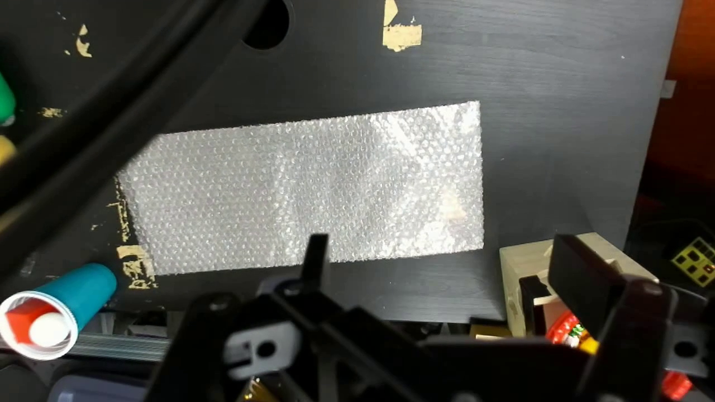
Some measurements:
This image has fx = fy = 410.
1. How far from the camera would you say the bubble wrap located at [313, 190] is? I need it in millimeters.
590 millimeters.
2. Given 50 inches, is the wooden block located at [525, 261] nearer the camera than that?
Yep.
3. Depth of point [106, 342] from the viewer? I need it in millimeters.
625 millimeters.
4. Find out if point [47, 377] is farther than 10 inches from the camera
Yep.
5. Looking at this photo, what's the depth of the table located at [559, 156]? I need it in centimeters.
57.7 centimeters.
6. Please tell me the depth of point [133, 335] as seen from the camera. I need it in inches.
25.3 inches.
